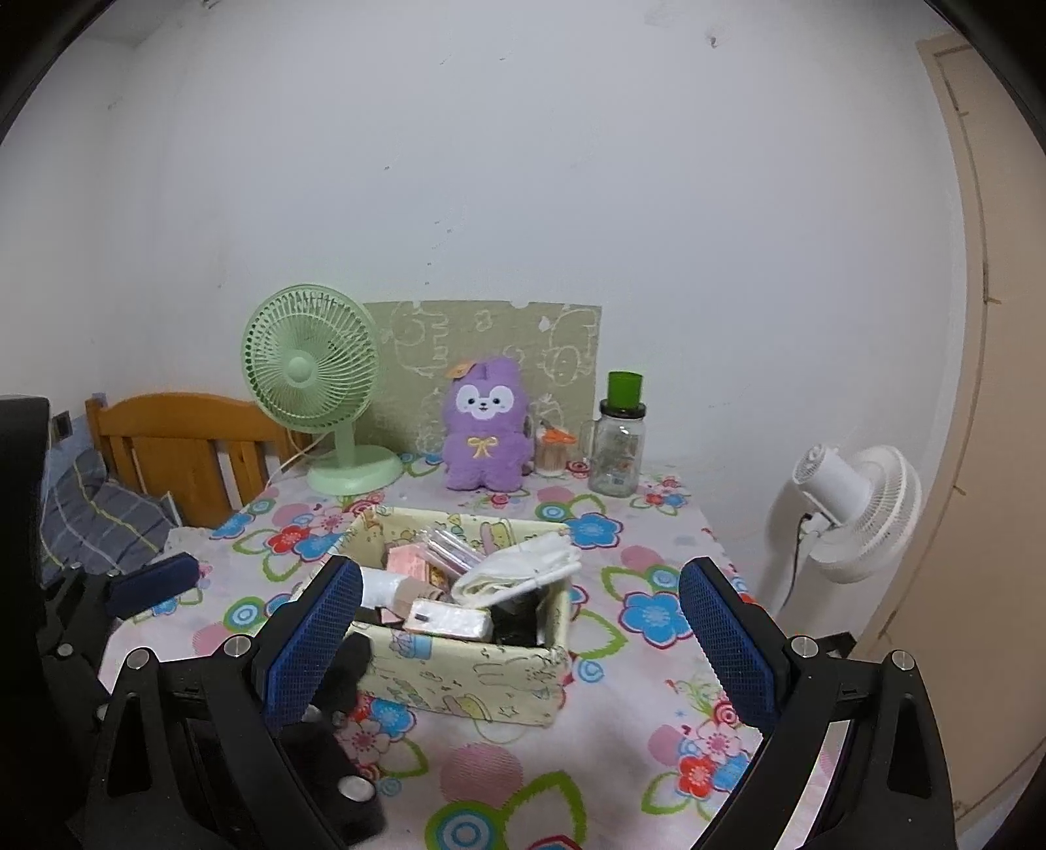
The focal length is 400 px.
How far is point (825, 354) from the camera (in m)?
0.64
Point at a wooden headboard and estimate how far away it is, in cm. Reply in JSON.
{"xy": [176, 435], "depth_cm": 73.3}
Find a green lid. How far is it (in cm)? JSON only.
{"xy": [622, 385], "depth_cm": 56.3}
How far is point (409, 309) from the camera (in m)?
0.66
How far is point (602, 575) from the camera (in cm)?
43.4
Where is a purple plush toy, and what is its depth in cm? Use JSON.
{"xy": [488, 450], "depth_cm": 60.4}
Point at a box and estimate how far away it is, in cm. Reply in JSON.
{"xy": [419, 671], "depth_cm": 23.2}
